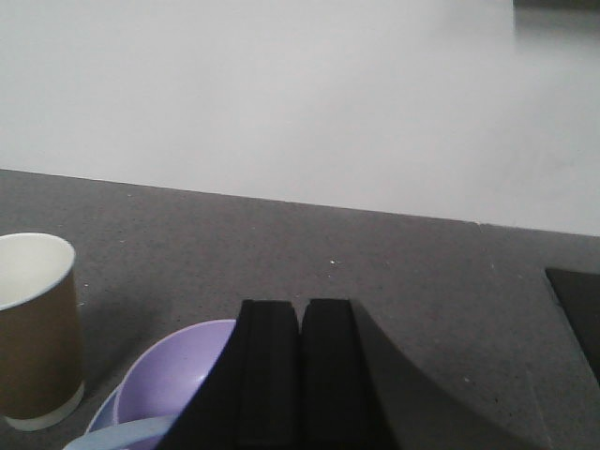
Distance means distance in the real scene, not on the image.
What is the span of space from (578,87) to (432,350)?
1.194 feet

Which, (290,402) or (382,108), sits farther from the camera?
(382,108)

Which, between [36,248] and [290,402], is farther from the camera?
[36,248]

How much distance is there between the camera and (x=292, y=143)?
0.652m

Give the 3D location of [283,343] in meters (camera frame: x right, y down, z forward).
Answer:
(-0.004, 0.027, 0.093)

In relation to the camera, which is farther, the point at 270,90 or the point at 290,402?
the point at 270,90

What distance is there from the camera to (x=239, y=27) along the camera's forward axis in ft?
1.948

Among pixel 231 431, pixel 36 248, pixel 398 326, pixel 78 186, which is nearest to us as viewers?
pixel 231 431

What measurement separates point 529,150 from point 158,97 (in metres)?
0.500

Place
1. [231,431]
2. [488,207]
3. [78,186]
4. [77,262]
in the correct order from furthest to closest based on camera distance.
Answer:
1. [78,186]
2. [488,207]
3. [77,262]
4. [231,431]

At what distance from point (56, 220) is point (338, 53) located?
0.428 m

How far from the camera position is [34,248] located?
359mm

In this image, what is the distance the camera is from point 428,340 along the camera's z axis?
1.472 ft

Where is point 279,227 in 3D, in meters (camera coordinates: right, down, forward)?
(-0.029, 0.023, 0.626)

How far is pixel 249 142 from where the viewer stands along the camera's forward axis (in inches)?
26.06

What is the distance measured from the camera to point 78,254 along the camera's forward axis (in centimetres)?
55.7

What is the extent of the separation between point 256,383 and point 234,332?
0.018m

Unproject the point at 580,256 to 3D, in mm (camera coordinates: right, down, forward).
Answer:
(348, 58, 589)

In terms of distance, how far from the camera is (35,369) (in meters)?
0.328

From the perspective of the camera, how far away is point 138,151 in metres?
0.700

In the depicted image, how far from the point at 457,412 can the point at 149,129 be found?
67.3 centimetres

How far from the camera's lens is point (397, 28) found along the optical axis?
56.2 centimetres

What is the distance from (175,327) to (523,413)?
0.315 metres
